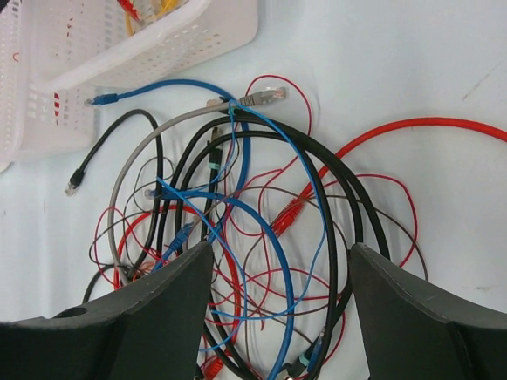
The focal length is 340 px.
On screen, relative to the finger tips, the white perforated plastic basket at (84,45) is higher.
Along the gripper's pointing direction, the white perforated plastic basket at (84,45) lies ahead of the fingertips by 31.9 cm.
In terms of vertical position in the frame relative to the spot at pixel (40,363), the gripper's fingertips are further up.
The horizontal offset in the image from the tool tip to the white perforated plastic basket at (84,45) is 23.2 cm to the left.
